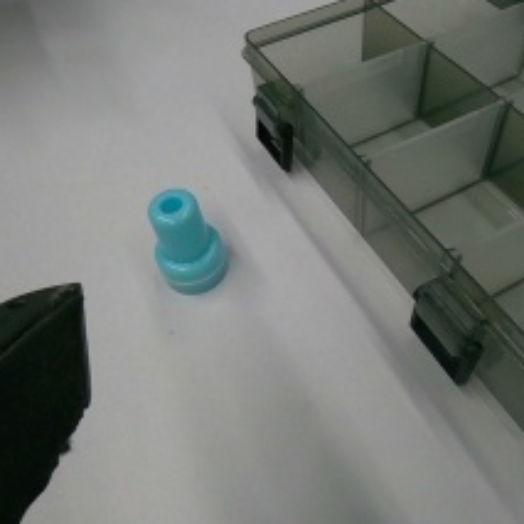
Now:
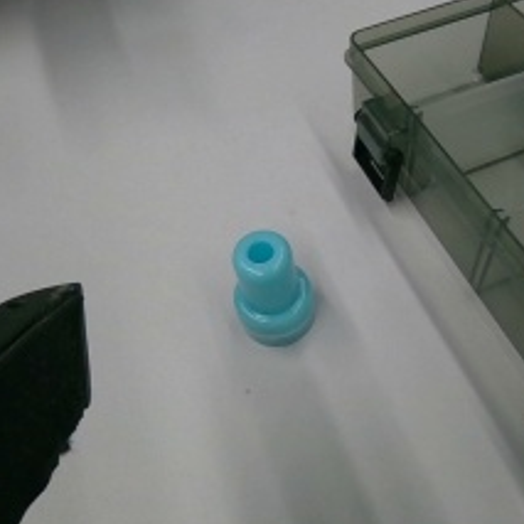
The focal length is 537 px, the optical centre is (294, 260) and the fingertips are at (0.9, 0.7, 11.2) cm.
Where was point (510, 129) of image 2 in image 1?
[385, 105]
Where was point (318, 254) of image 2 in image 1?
[229, 218]
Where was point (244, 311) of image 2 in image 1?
[164, 264]
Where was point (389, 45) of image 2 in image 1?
[281, 42]
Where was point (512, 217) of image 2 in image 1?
[373, 160]
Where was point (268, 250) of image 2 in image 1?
[177, 203]
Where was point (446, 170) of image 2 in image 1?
[329, 138]
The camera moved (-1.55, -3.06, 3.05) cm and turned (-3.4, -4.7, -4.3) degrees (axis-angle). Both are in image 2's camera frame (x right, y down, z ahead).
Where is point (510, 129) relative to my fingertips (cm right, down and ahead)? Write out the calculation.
Same point in image 1: (385, 105)
Lens distortion: small
Corrected for the turn = (385, 105) rotated by (3.4, 4.7, 4.3) degrees = (446, 76)
Disparity in x = 446 - 510 = -64 px
Pixels from centre = 446 - 294 = 152 px
Depth = (focal length · move right - pixels from centre · move ahead) / disparity = (537 · (-1.55) - 152 · 3.05) / (-64) = (-832.35 - 463.6) / (-64) = -1295.95 / (-64) = 20.2 cm
Right of the camera = (x - centre x) · depth / focal length = (510 - 294) · 20.2 / 537 = 8.1 cm
Down from the camera = (y - centre y) · depth / focal length = (129 - 260) · 20.2 / 537 = -4.9 cm
Offset = (right, down, depth) - fingertips = (8.1, -4.9, 20.2) - (0.9, 0.7, 11.2) = (7.2, -5.6, 9.0) cm
Between the fingers? no
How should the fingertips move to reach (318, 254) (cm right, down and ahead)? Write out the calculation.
Same point in image 1: (229, 218)
Lens distortion: small
Corrected for the turn = (229, 218) rotated by (3.4, 4.7, 4.3) degrees = (278, 183)
Disparity in y = 183 - 254 = -71 px
Pixels from centre = 183 - 260 = -77 px
Depth = (focal length · move down - pixels from centre · move ahead) / disparity = (537 · (-3.06) - (-77) · 3.05) / (-71) = (-1643.22 - (-234.85)) / (-71) = -1408.37 / (-71) = 19.8 cm
Right of the camera = (x - centre x) · depth / focal length = (318 - 294) · 19.8 / 537 = 0.9 cm
Down from the camera = (y - centre y) · depth / focal length = (254 - 260) · 19.8 / 537 = -0.2 cm
Offset = (right, down, depth) - fingertips = (0.9, -0.2, 19.8) - (0.9, 0.7, 11.2) = (0.0, -0.9, 8.6) cm
Between the fingers? no
